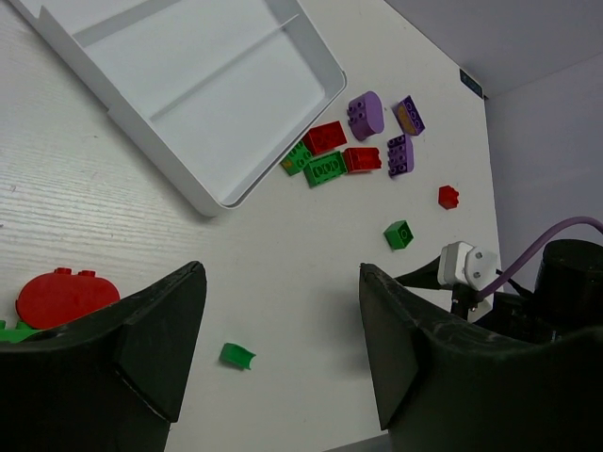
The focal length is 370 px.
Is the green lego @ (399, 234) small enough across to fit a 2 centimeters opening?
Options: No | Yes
No
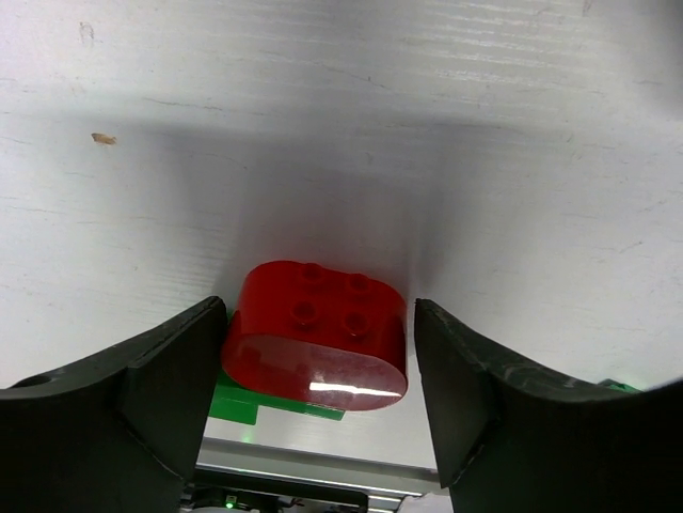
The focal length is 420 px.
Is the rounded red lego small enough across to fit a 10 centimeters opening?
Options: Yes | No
Yes
